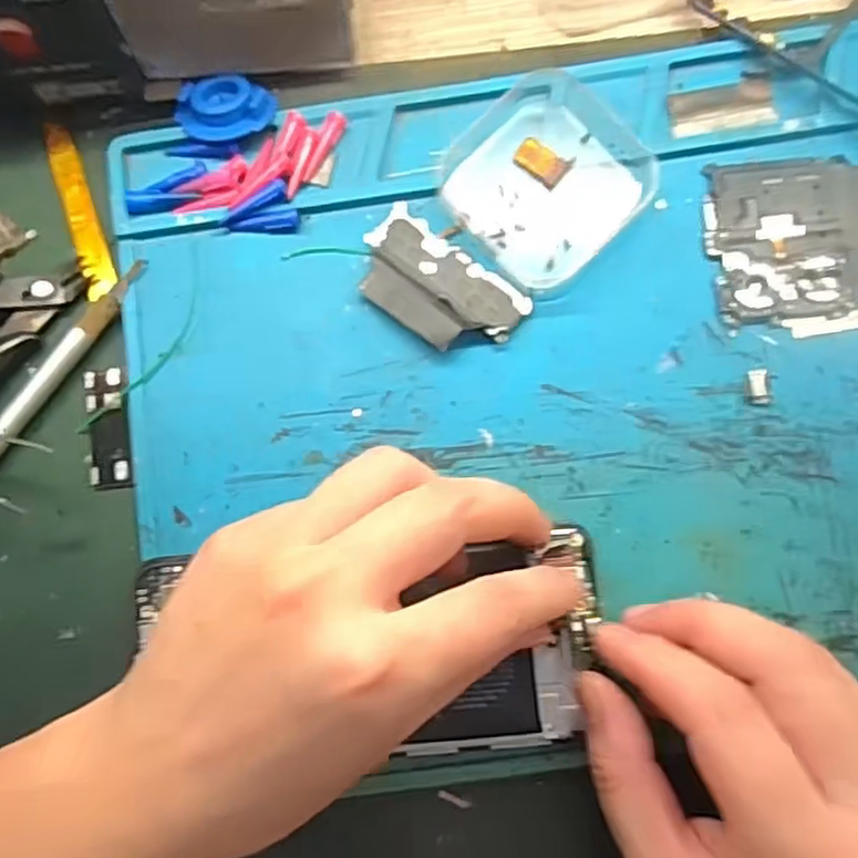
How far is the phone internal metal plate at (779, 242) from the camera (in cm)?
26.2
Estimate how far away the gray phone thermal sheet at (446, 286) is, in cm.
26.3
